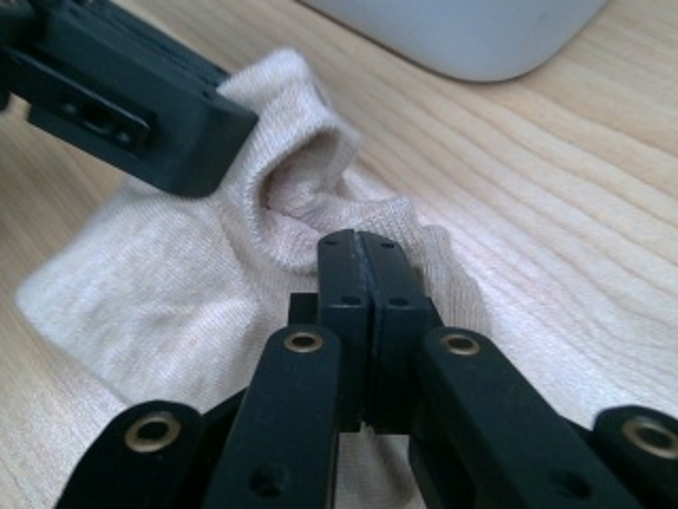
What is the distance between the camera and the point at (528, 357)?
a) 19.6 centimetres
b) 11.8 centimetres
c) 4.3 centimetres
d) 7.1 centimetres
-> b
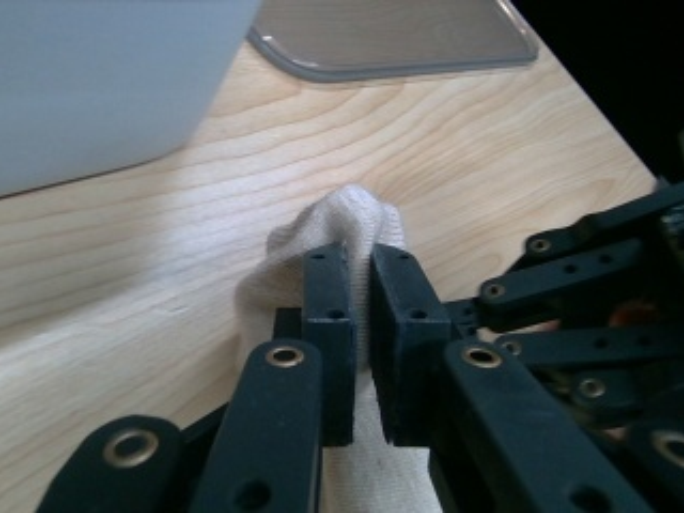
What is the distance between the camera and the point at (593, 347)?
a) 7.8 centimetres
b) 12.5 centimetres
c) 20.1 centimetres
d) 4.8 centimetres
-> b
